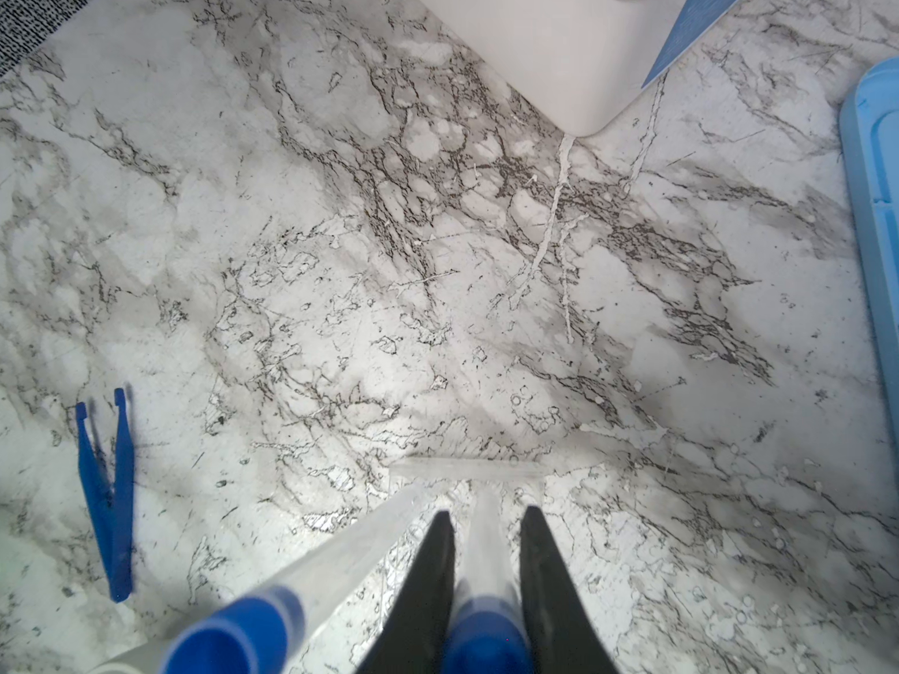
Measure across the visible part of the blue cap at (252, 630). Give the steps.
Real size ≈ 1.9 cm
Edges: (185, 630), (302, 630)
Size in pixels = 302 - 185 = 117 px
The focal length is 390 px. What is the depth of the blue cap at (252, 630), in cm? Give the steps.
Depth = focal length · real size / size in pixels = 390 · 1.9 / 117 = 6.3 cm
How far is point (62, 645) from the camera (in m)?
0.208
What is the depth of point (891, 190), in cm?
23.5
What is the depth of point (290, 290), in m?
0.246
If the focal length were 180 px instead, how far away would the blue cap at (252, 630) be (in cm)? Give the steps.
Depth = focal length · real size / size in pixels = 180 · 1.9 / 117 = 2.9 cm
